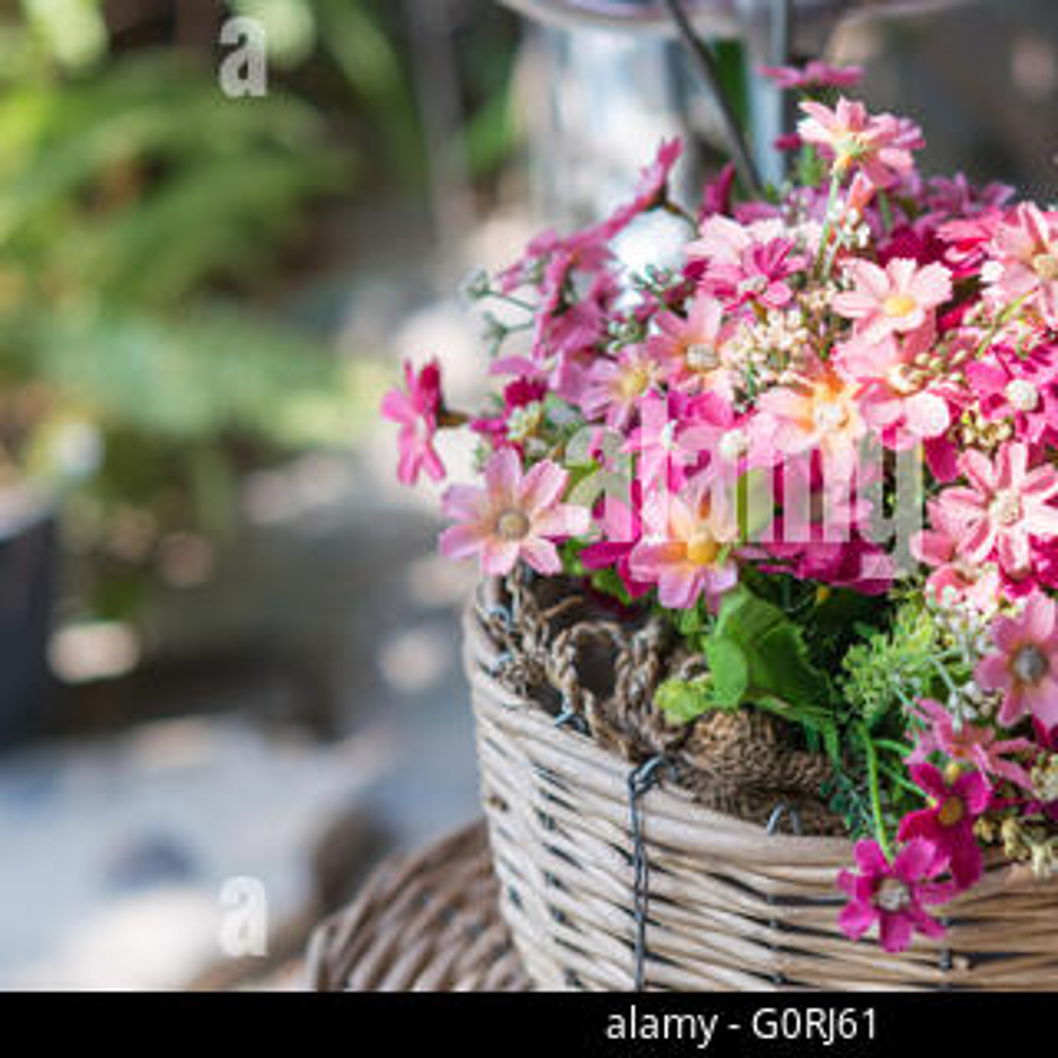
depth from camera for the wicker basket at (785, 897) about 0.628 metres
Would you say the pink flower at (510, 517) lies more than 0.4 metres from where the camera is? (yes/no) yes
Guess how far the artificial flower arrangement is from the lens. about 0.599 metres
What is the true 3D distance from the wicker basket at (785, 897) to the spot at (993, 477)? about 0.134 metres
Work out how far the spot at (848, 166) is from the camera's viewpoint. about 0.628 metres
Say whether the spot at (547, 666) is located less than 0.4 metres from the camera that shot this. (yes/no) no
